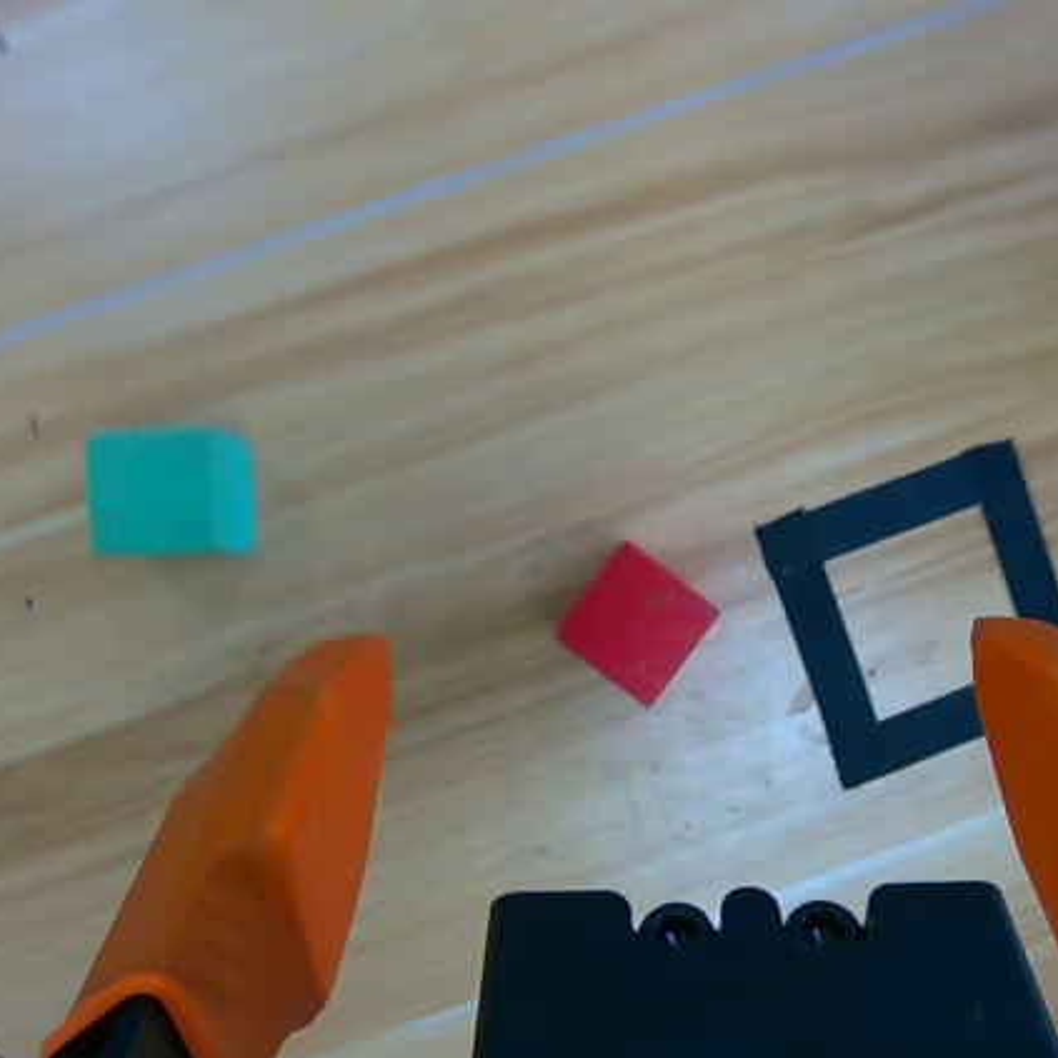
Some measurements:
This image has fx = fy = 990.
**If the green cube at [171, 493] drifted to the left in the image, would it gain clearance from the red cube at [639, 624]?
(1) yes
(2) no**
(1)

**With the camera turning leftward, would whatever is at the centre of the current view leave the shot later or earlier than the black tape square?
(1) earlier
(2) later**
(2)

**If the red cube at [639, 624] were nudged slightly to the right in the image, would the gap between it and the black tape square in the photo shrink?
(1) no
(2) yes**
(2)

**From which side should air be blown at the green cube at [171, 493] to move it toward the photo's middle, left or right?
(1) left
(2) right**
(1)

